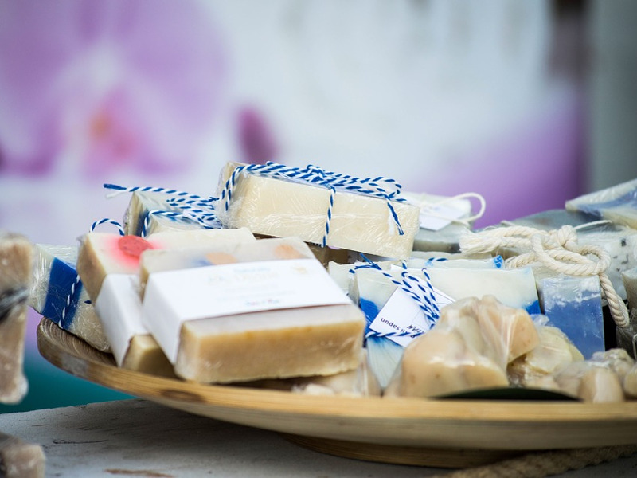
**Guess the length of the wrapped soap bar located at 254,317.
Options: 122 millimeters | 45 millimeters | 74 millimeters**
74 millimeters

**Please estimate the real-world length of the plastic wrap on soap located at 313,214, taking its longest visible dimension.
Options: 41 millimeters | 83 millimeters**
83 millimeters

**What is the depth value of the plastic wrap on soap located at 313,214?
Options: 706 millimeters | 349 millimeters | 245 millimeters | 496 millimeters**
496 millimeters

